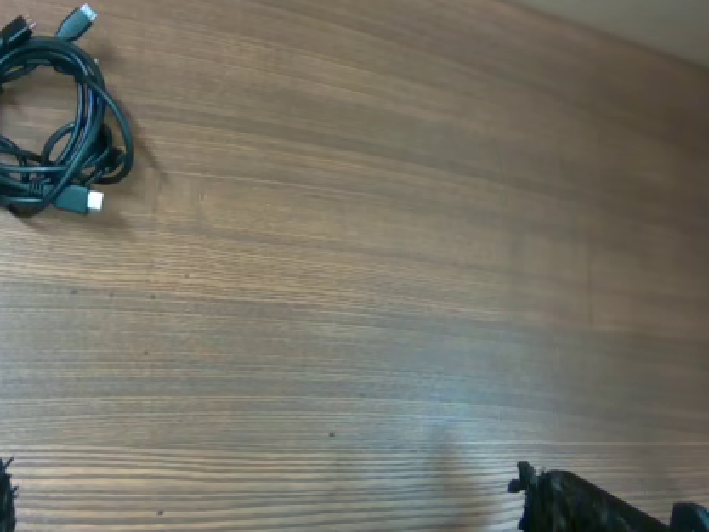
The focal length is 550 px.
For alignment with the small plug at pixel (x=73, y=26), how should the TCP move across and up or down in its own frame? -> Aligning the claw with the small plug at pixel (x=73, y=26) in gripper coordinates takes 15.7cm to the left and 7.4cm up.
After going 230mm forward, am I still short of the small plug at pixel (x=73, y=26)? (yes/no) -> Yes.
